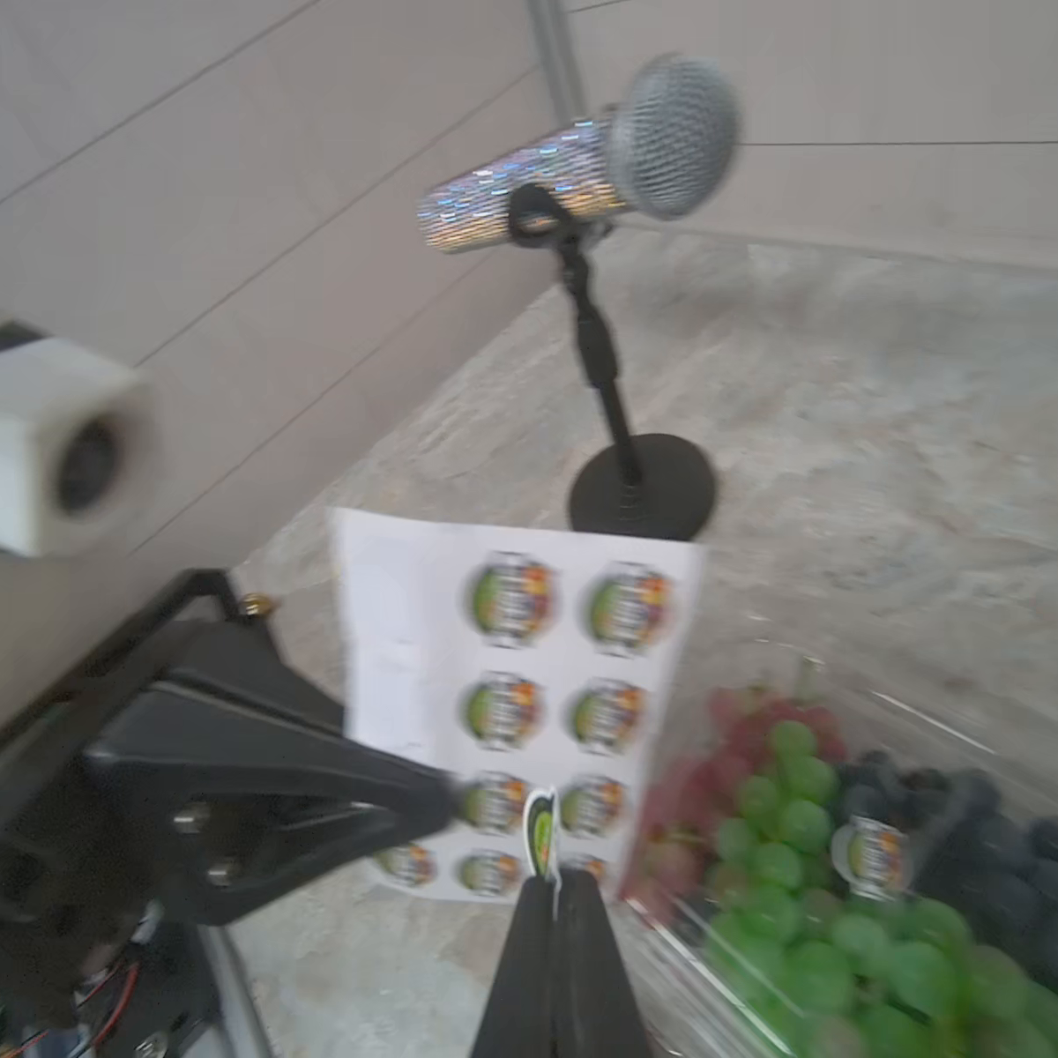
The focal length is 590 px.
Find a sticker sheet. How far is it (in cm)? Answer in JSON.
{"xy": [516, 633], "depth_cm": 13.5}
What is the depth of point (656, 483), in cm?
44.3
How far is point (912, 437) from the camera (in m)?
0.41
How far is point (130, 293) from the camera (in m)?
0.52
